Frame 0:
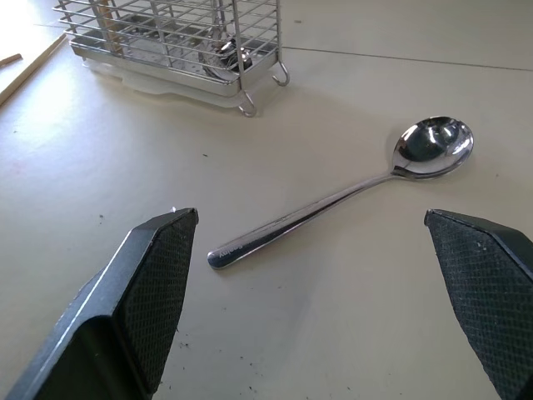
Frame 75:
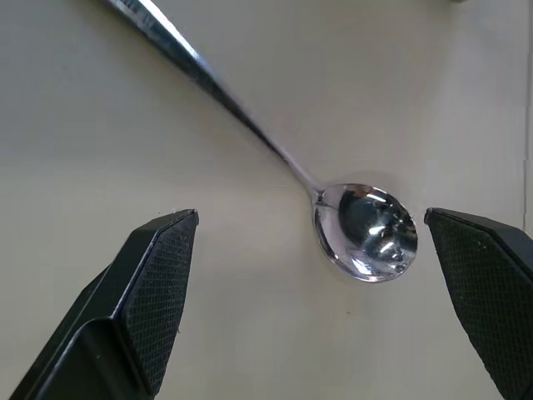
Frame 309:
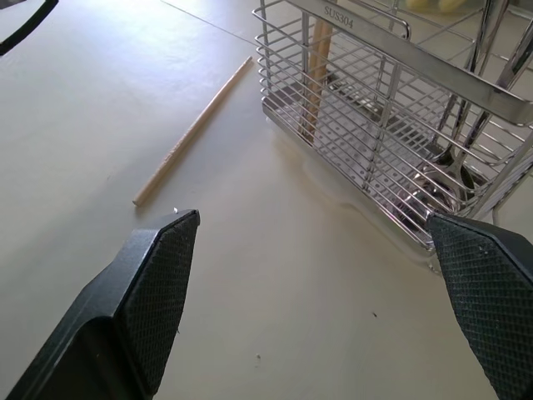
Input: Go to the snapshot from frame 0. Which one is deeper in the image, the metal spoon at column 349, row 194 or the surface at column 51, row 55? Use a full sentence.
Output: Comparing how far the surface at column 51, row 55 and the metal spoon at column 349, row 194 are from the camera, the farther is the surface at column 51, row 55.
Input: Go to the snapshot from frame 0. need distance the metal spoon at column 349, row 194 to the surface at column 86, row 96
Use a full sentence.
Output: Going straight from the metal spoon at column 349, row 194 to the surface at column 86, row 96 covers 26.0 centimetres.
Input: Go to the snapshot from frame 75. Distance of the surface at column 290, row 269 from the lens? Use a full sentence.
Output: The surface at column 290, row 269 is at a depth of 14.4 centimetres.
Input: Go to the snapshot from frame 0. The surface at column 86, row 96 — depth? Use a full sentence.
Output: The z-distance from the camera to the surface at column 86, row 96 is 30.2 centimetres.
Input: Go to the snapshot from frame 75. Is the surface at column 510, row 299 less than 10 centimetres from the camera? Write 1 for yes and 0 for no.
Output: 1
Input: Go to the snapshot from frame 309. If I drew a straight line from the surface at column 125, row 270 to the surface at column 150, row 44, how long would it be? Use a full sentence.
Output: A string stretched from the surface at column 125, row 270 to the surface at column 150, row 44 would measure 48.0 centimetres.
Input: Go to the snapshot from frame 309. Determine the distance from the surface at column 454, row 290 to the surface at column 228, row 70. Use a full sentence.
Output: The vector from the surface at column 454, row 290 to the surface at column 228, row 70 has a length of 37.8 centimetres.
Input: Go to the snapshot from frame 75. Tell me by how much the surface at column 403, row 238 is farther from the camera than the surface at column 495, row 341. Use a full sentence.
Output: The surface at column 403, row 238 is more remote from the camera than the surface at column 495, row 341 by 7.9 centimetres.
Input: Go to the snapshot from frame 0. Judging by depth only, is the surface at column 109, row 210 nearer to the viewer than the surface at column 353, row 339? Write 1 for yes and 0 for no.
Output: 0
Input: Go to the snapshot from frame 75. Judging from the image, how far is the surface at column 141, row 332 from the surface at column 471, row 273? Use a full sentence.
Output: The distance from the surface at column 141, row 332 to the surface at column 471, row 273 is 7.7 centimetres.
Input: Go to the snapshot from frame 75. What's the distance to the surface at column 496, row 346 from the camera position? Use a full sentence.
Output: The surface at column 496, row 346 sits 7.0 centimetres from the camera.
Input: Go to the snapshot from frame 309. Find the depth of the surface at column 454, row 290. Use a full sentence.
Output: The range from the camera to the surface at column 454, row 290 is 8.6 centimetres.
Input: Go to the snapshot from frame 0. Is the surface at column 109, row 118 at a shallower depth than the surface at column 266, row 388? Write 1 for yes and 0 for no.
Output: 0
